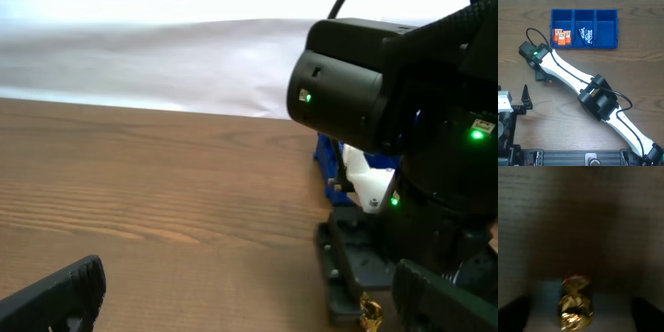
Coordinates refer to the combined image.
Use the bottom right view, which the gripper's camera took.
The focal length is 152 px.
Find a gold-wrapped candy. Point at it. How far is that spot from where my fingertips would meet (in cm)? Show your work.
Where the fingertips would meet: at (582, 296), depth ~ 9.9 cm
Gold-wrapped candy: at (576, 302), depth ~ 8.6 cm
Forward = object depth - fingertip depth = 8.6 - 9.9 = -1.3 cm
Right of the fingertips ~ -0.4 cm
Down from the fingertips ~ -0.1 cm
Straight-line distance = sqrt(forward**2 + right**2 + down**2) = sqrt((-1.3)**2 + (-0.4)**2 + (-0.1)**2) = 1.4 cm
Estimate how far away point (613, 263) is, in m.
0.094
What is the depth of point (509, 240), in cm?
8.8
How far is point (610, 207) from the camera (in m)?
0.084
